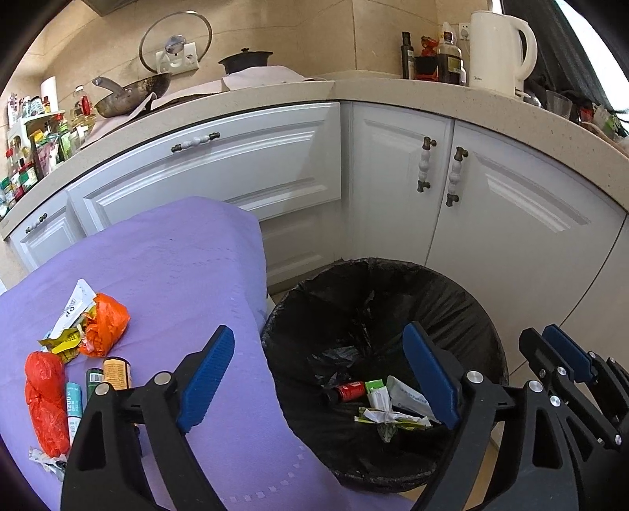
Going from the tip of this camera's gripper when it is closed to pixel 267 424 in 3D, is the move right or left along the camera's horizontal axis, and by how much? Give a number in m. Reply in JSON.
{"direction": "left", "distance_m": 0.028}

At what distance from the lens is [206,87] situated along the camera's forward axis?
0.479 metres

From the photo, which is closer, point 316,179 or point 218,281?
point 218,281

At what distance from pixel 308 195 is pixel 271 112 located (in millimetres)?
275

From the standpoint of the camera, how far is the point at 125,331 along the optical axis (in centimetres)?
15.5

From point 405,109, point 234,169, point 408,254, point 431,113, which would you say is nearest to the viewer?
point 431,113

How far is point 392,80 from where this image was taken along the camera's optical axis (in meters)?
0.370

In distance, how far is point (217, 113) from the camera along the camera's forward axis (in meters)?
0.468

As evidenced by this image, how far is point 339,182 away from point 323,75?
52.3cm

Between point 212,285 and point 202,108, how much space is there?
0.501 m

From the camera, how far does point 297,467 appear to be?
3.65 inches

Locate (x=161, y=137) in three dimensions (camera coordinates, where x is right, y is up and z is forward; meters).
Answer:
(-0.381, 0.308, 0.435)

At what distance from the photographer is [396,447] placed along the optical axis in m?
0.212

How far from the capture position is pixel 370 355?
322 mm

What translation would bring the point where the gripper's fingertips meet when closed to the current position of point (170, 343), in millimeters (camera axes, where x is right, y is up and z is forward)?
(-111, -25, 19)

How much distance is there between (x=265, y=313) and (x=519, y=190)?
416 millimetres

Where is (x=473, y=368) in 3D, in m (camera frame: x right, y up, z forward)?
(0.180, -0.121, 0.218)

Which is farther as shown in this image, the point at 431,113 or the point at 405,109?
the point at 405,109

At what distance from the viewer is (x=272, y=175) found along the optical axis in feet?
1.999

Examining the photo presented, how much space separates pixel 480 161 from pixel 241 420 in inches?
18.21

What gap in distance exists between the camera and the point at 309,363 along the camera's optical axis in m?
0.303

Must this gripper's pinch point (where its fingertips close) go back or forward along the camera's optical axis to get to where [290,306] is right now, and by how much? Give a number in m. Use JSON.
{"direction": "forward", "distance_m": 0.155}

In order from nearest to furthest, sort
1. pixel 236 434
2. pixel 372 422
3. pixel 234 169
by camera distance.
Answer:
pixel 236 434, pixel 372 422, pixel 234 169

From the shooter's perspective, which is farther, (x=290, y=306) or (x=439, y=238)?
(x=439, y=238)

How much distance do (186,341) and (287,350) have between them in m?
0.140

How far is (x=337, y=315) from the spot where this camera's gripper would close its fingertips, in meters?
0.216

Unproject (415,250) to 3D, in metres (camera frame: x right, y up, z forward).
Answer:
(0.242, 0.032, 0.563)
